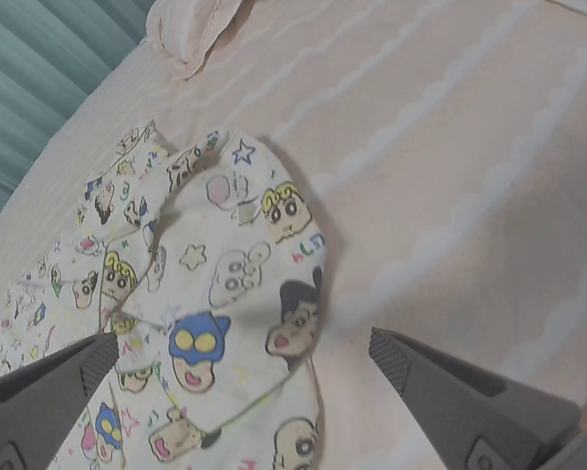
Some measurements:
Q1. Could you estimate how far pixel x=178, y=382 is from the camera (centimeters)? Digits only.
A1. 13.8

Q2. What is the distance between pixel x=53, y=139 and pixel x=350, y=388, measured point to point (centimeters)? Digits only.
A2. 148.7

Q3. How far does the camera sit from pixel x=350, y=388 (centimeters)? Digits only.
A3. 13.3

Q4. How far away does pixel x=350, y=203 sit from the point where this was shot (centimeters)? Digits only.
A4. 17.5

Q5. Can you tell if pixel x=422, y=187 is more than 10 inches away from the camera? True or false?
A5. false

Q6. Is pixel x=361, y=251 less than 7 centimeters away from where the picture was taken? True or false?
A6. false

